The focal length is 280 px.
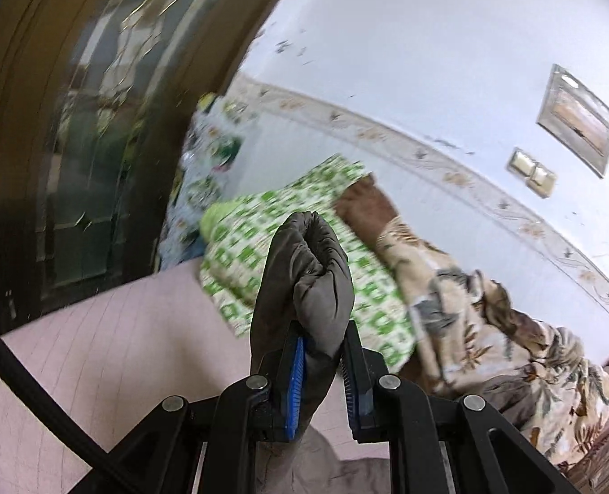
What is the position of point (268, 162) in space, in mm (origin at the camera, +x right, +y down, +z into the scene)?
(-127, -291, 917)

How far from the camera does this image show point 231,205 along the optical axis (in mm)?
649

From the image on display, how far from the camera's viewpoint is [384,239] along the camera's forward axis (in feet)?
1.851

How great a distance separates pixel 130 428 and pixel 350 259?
491 mm

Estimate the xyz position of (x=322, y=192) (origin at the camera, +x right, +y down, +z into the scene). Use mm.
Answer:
(44, -141, 703)

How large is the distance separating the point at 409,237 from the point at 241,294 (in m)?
0.401

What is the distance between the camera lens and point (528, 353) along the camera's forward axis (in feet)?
1.654

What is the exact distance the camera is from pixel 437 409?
0.201 feet

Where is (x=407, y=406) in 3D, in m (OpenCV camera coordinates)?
(0.026, 0.041, 0.059)

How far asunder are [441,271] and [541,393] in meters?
0.465

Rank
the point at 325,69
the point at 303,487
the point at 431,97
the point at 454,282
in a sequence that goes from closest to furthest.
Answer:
the point at 303,487
the point at 454,282
the point at 431,97
the point at 325,69

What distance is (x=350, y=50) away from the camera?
75.9 centimetres

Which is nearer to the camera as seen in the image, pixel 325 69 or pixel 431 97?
pixel 431 97

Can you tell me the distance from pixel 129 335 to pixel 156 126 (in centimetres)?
62.2

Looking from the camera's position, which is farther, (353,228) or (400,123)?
(400,123)

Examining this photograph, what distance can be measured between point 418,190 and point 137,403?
83.9 centimetres

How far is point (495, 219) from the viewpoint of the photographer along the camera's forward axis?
67.9 centimetres

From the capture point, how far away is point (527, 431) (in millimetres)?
341

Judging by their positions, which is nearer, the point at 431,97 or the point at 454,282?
the point at 454,282

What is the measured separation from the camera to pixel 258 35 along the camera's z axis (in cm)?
76.0

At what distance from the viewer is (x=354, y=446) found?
0.408 meters

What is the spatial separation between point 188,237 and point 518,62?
125.5 centimetres

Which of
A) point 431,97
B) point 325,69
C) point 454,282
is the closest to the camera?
point 454,282
